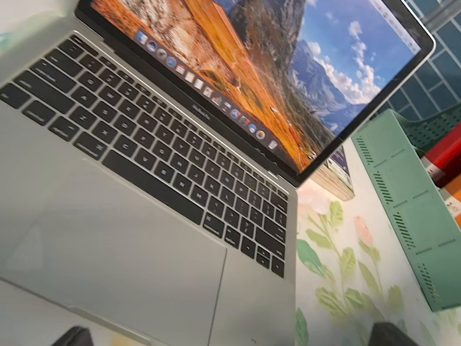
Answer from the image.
- the laptop at (106, 170) left-right offset (cm): left: 9.7
- estimated depth of the laptop at (106, 170) (cm): 23.2
